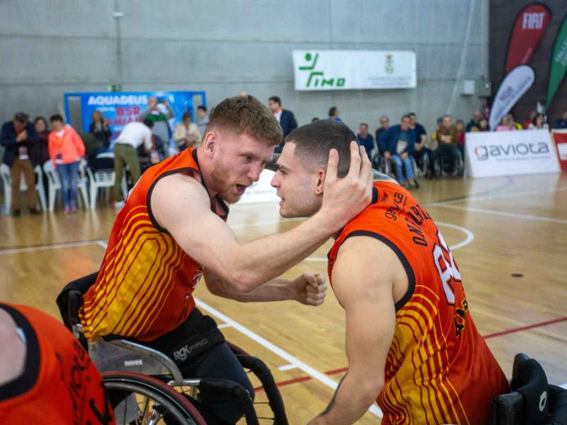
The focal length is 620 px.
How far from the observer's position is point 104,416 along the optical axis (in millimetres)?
1008

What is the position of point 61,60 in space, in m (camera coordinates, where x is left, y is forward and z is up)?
(5.23, 14.66, 3.58)

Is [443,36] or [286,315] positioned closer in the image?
[286,315]

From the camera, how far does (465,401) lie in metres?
1.75

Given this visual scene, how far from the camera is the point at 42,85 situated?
1454 cm

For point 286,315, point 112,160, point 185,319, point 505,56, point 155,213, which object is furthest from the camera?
point 505,56

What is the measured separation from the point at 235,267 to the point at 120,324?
0.64 metres

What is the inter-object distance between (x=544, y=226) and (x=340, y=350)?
15.6ft

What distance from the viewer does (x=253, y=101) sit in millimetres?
2233

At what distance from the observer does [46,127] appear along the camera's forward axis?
11.7 m

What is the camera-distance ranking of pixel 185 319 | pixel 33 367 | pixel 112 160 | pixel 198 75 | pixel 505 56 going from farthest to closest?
pixel 505 56 → pixel 198 75 → pixel 112 160 → pixel 185 319 → pixel 33 367

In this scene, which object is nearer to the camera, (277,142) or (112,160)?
(277,142)

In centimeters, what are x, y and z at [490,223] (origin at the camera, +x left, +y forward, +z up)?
(-272, 811, -14)

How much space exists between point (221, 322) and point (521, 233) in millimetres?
4280

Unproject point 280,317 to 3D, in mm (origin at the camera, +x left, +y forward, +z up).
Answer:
(24, 4754, -805)

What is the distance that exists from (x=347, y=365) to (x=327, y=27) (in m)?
15.1

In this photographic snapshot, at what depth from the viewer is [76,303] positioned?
232 centimetres

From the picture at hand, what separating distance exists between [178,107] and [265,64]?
3.17 metres

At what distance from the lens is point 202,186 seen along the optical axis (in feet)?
6.81

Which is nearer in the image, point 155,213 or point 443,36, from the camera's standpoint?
point 155,213

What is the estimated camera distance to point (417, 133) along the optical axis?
46.8 feet

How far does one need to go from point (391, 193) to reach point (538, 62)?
19.3 metres

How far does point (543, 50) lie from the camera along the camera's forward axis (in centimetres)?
1893
